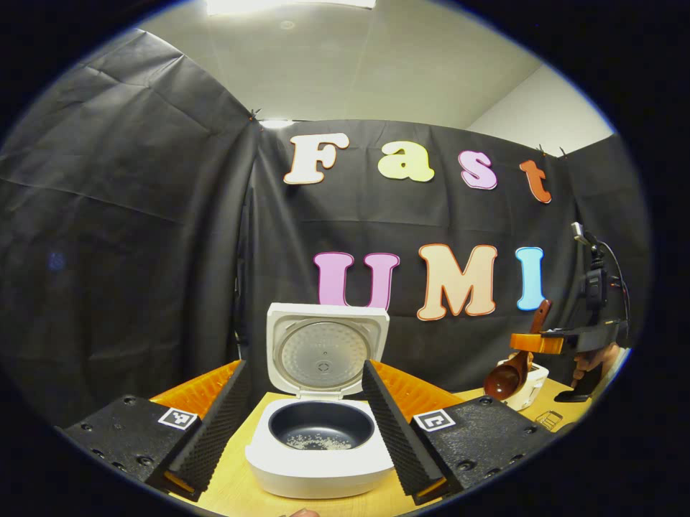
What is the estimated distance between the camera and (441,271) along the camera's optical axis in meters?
0.814

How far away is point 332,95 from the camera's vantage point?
3.299 feet

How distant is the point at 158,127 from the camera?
0.367 meters

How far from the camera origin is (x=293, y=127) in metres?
1.063

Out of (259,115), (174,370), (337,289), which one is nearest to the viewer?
(174,370)

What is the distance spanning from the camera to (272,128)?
106.4 centimetres

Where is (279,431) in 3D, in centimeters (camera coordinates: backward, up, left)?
(-34.3, -42.5, 11.9)

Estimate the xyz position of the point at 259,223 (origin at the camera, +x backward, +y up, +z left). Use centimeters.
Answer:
(-92.1, 17.2, 36.0)

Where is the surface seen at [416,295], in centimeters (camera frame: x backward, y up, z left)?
(-81.3, -15.2, -26.8)

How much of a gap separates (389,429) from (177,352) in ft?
2.368

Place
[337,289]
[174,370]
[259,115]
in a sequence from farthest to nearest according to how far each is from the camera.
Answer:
[259,115] → [337,289] → [174,370]

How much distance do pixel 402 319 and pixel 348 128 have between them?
41.29 inches

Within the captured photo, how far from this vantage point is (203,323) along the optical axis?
64.5 centimetres

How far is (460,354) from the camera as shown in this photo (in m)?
0.772

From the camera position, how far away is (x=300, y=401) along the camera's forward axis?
1.328 ft

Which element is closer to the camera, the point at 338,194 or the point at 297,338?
the point at 297,338

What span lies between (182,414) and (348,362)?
17.50 inches

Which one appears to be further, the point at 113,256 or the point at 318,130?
the point at 318,130

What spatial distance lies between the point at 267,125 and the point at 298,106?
0.226m

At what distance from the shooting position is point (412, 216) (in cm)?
87.6

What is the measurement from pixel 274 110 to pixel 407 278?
1221 mm

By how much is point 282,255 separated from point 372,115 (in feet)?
3.473

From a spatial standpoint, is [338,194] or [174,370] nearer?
[174,370]
